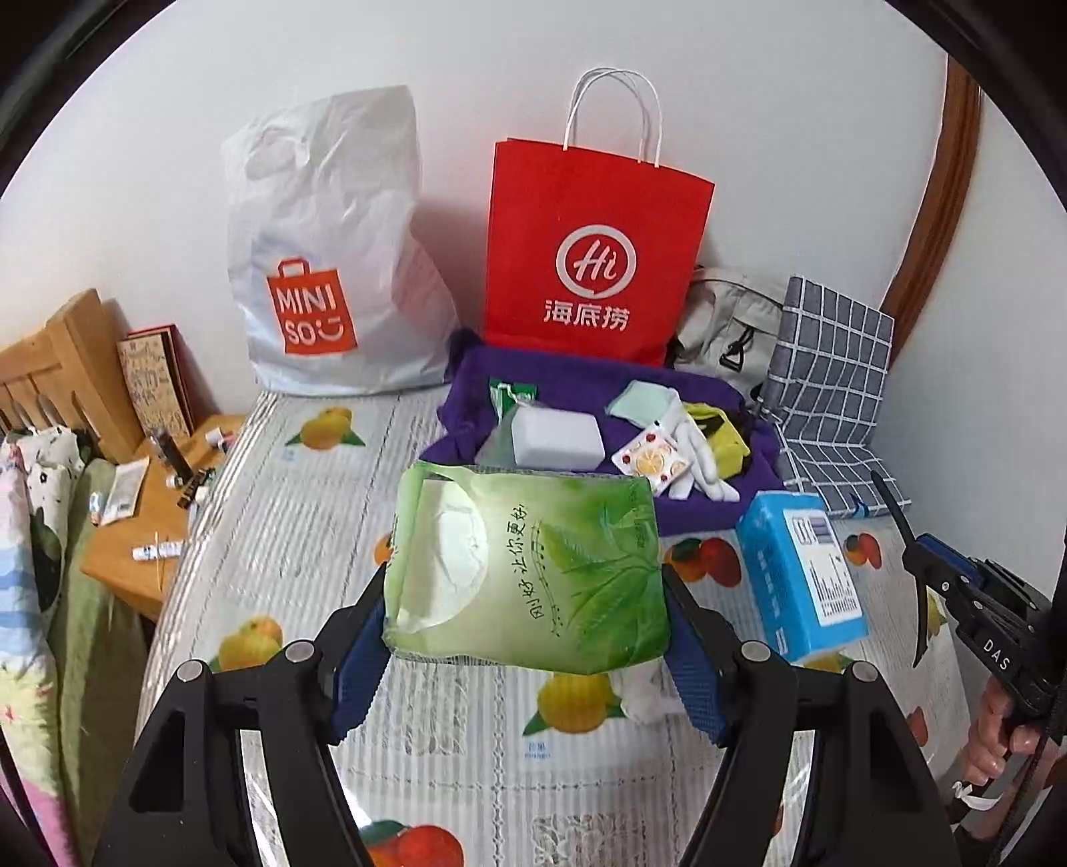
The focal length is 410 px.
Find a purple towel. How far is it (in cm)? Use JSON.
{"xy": [575, 383], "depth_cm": 47.1}
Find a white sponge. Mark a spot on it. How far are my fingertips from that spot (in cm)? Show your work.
Where the fingertips would meet: pixel (526, 570), depth ≈ 13.1 cm
White sponge: pixel (550, 437), depth ≈ 36.6 cm
Ahead = object depth − fingertip depth = 36.6 − 13.1 = 23.5 cm
Right of the fingertips ≈ 2.1 cm
Down from the fingertips ≈ -5.7 cm
Distance = √(ahead² + right² + down²) = √(23.5² + 2.1² + (-5.7)²) = 24.3 cm
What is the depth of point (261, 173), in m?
0.22
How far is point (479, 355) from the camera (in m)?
0.45
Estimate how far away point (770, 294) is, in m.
0.41
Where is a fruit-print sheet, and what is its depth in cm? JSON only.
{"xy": [475, 765], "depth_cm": 21.4}
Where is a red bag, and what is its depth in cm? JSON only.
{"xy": [594, 239], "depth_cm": 36.8}
